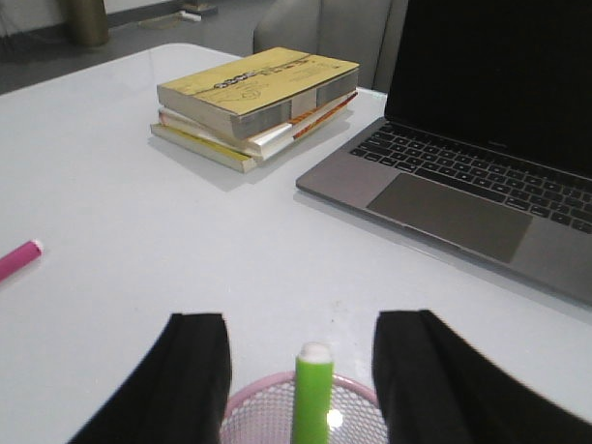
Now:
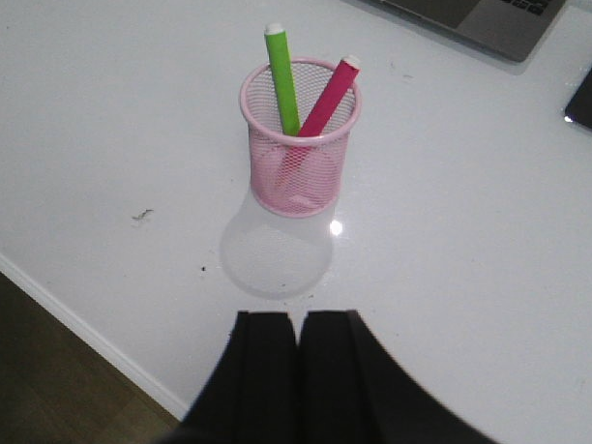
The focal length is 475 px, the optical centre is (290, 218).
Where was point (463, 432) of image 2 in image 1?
on the gripper
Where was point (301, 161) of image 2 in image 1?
out of view
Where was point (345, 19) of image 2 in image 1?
[358, 249]
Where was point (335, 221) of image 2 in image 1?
out of view
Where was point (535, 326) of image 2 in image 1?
out of view
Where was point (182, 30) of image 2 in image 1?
[138, 269]
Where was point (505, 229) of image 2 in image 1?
out of view
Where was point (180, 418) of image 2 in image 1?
out of view
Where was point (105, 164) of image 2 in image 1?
out of view
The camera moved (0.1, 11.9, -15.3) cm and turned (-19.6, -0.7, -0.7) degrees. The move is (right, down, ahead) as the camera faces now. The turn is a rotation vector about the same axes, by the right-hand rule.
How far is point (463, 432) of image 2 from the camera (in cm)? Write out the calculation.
Match in image 1: it moves with the camera, so can't triangulate
Depth by eye ≈ 7.5 cm
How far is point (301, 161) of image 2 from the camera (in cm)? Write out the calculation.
Match in image 1: out of view, so can't triangulate
Depth by eye ≈ 34.6 cm
